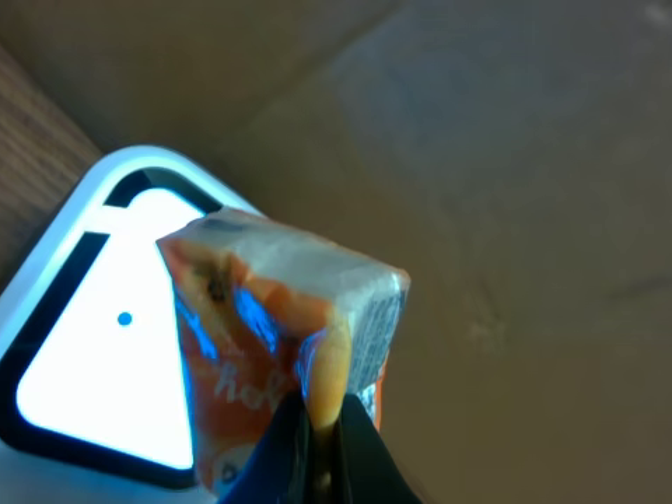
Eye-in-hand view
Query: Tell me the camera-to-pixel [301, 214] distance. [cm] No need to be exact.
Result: It's roughly 22 centimeters from the lens.
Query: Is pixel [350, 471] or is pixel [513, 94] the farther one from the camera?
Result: Pixel [513, 94] is further.
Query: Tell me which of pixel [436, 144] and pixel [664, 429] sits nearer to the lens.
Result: It looks like pixel [436, 144] is nearer.
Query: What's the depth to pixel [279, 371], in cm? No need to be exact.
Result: Close to 9 centimeters.
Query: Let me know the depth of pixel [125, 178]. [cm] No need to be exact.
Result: Its depth is about 13 centimeters.
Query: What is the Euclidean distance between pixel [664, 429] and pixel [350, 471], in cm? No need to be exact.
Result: The distance is about 23 centimeters.
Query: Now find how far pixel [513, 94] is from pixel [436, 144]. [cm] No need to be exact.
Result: approx 3 centimeters
